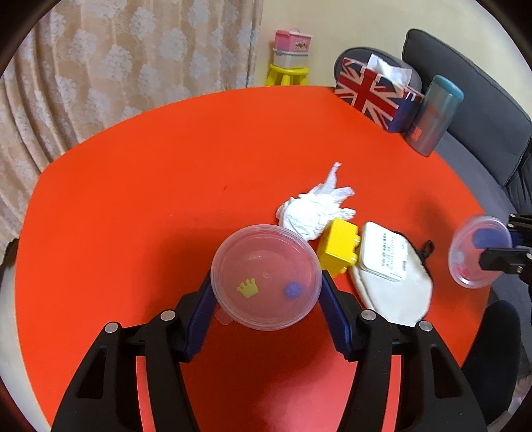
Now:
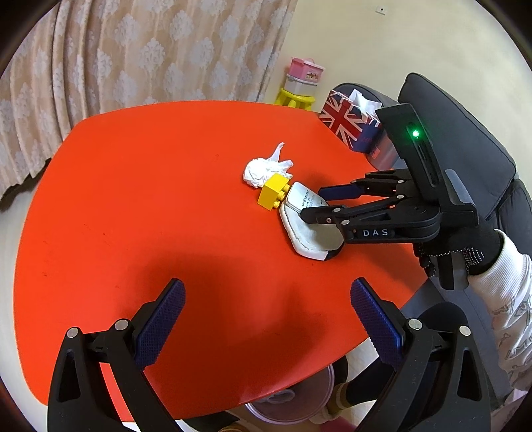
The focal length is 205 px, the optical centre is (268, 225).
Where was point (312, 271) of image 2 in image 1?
hidden
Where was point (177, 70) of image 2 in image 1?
[151, 71]
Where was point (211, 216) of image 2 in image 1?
hidden
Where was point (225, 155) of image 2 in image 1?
[237, 185]
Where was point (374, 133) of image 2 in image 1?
[410, 108]
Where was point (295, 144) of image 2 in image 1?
[325, 138]
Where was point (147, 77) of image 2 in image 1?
[119, 87]
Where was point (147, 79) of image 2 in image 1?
[120, 89]
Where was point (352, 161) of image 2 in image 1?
[394, 148]
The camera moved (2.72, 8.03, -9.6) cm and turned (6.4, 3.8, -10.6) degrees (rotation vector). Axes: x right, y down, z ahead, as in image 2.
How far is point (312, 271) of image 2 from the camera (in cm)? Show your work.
In image 1: hidden, so can't triangulate
Estimated depth ≈ 20.4 cm
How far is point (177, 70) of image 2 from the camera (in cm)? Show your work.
In image 1: (151, 71)
Lens distortion: too large to triangulate
Estimated depth ≈ 76.0 cm
